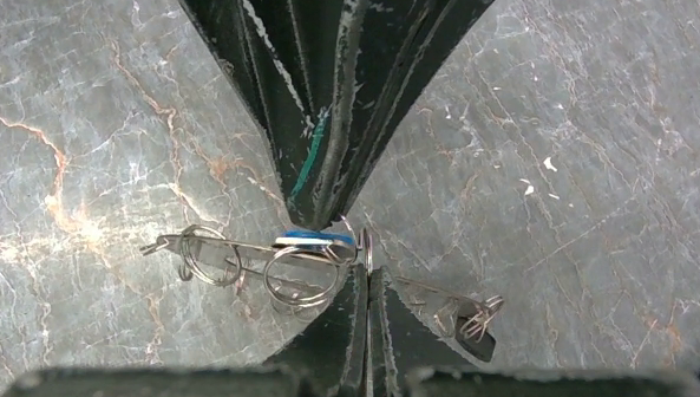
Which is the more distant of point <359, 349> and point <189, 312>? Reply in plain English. Of point <359, 349> and point <189, 312>, the one sitting further away is point <189, 312>.
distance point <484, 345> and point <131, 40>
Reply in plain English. In the real scene, point <484, 345> and point <131, 40> are separated by 11 in, point to point.
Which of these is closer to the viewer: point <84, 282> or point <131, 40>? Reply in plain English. For point <84, 282> versus point <131, 40>, closer to the camera is point <84, 282>.
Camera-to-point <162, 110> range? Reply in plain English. Point <162, 110> appears at a camera distance of 12 in.
